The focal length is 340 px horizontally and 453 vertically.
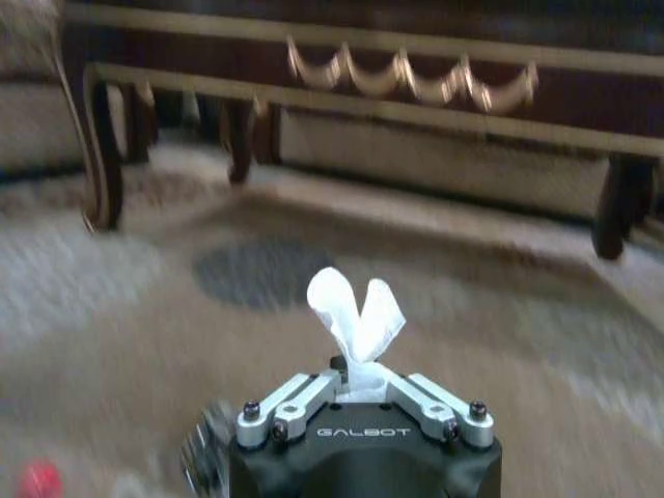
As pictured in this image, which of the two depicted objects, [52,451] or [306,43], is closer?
[52,451]

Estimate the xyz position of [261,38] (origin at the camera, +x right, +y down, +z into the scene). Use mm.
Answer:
(-151, -323, 674)

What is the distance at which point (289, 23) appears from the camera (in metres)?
0.653

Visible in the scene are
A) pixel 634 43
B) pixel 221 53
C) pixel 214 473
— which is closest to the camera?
pixel 214 473

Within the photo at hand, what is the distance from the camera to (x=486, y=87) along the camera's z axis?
592mm

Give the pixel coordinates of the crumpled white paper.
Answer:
(355, 316)

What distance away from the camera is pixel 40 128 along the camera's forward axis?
46.10 inches

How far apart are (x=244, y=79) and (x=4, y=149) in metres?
0.958

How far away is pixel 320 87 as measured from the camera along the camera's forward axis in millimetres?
667

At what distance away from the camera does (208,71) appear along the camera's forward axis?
2.357 feet

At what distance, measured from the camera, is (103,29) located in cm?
75.9

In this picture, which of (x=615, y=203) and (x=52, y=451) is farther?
(x=615, y=203)

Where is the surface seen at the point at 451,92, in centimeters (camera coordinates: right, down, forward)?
(20.8, -21.8, 60.8)

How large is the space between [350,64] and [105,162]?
668 mm

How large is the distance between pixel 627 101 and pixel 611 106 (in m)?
0.020

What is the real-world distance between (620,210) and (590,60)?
90.3 centimetres

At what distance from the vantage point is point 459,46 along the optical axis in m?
0.588

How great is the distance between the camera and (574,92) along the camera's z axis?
56.0 centimetres
